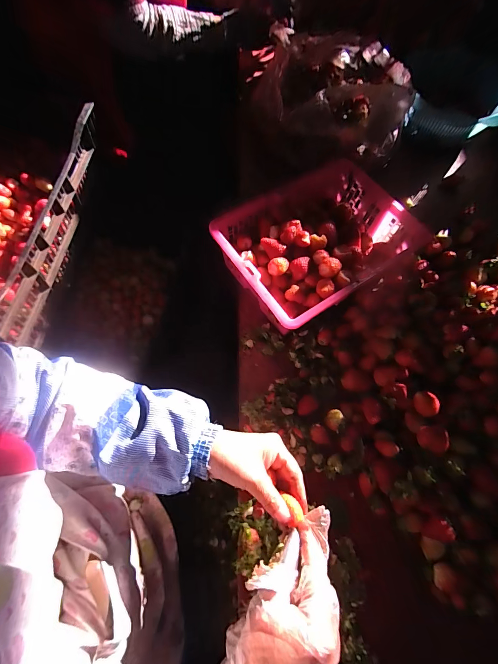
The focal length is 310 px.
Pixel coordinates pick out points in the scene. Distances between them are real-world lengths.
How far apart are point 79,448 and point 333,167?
559mm

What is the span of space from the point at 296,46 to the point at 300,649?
92.6 cm

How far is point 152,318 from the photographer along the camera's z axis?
776 millimetres

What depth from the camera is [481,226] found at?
58.7 cm

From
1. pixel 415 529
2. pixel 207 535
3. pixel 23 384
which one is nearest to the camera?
pixel 23 384

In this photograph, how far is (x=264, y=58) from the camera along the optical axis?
0.849 metres

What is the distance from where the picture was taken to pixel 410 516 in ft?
1.233

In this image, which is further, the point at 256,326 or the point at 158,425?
the point at 256,326

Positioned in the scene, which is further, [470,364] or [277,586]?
[470,364]

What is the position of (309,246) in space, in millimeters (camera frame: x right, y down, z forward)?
(88, -125, 452)

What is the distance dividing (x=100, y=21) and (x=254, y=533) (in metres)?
0.941

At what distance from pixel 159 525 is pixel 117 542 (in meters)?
0.173

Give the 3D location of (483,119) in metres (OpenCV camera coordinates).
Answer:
(0.479, -0.433, 0.630)

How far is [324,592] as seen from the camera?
24.8 centimetres

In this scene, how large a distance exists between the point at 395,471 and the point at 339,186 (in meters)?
0.473

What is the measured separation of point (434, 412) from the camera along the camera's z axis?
1.276 feet

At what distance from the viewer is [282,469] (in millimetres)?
317

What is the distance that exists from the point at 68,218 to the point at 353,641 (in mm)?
788

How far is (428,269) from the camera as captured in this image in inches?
21.23

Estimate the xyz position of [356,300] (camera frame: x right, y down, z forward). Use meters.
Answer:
(0.172, -0.051, 0.493)

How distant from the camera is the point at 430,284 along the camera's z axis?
52.7 centimetres

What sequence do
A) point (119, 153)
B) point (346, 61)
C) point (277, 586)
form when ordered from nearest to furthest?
point (277, 586)
point (346, 61)
point (119, 153)

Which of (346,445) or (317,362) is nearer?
(346,445)
